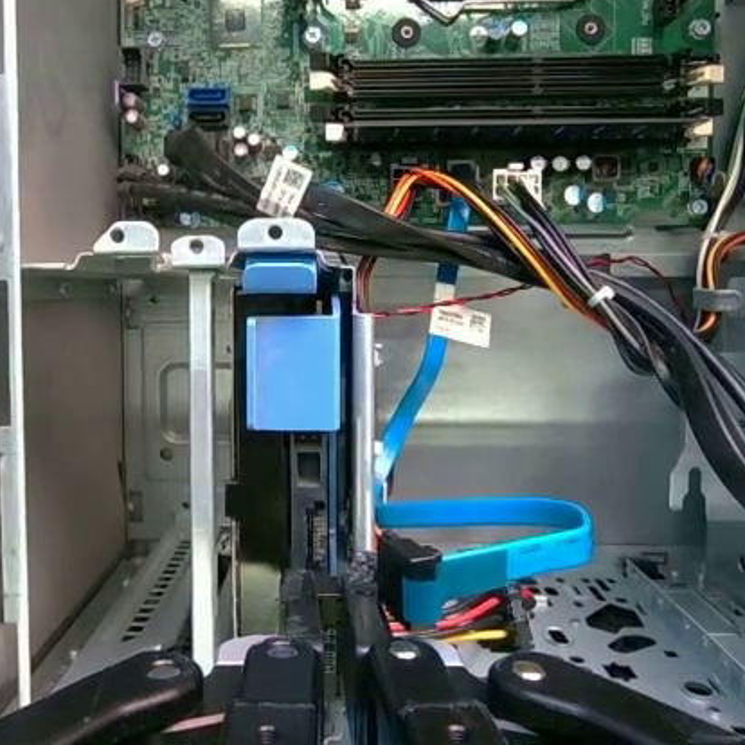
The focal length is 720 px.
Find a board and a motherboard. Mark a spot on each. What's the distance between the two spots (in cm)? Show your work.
Board: pixel (207, 24), depth ≈ 29.8 cm
Motherboard: pixel (359, 29), depth ≈ 29.4 cm
Offset across the image ≈ 6.3 cm
Depth offset = 29.8 − 29.4 = 0.4 cm
Total distance = √(offset across the image² + depth offset²) = √(6.3² + 0.4²) = 6.3 cm
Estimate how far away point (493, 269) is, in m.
0.25
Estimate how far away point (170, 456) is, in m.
0.32
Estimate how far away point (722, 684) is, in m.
0.22
